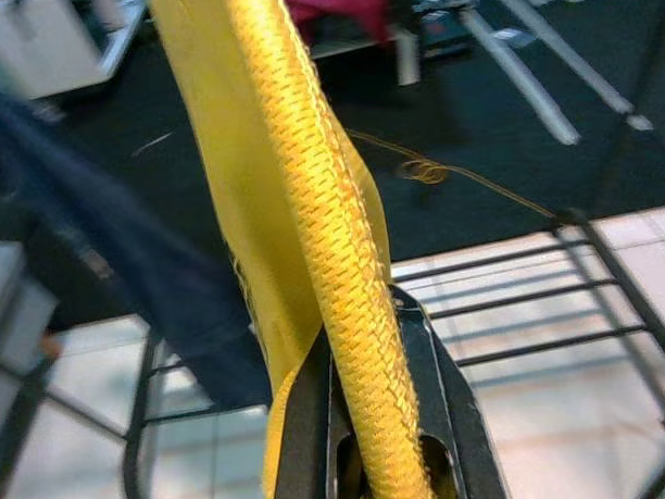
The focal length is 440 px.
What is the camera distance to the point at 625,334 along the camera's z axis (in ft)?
2.705

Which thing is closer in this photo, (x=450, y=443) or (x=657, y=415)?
(x=450, y=443)

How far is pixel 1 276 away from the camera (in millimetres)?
869

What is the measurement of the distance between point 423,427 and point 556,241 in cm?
109.5

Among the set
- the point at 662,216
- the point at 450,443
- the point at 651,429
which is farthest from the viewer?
the point at 662,216

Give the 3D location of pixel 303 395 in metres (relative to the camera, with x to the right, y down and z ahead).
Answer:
(-0.005, 0.023, 0.069)

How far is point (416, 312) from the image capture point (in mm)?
81

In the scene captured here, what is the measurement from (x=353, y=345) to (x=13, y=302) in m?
1.084

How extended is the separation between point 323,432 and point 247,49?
0.056 metres

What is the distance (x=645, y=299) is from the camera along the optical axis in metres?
0.811

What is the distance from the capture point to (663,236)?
39.90 inches

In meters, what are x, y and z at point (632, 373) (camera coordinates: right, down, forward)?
(0.566, 0.234, 0.820)

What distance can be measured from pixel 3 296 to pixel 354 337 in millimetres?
1051

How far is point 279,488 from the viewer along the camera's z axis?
61 millimetres

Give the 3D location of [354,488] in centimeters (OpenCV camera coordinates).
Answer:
(0.3, 3.7, 6.7)

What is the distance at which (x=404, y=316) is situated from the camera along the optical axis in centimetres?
8.0

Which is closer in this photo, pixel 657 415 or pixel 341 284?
pixel 341 284

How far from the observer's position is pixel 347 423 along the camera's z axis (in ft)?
0.214

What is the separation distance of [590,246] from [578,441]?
39.0 centimetres

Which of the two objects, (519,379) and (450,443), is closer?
(450,443)

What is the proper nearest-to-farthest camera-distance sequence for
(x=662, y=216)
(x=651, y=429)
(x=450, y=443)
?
1. (x=450, y=443)
2. (x=651, y=429)
3. (x=662, y=216)

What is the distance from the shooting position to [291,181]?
0.204ft
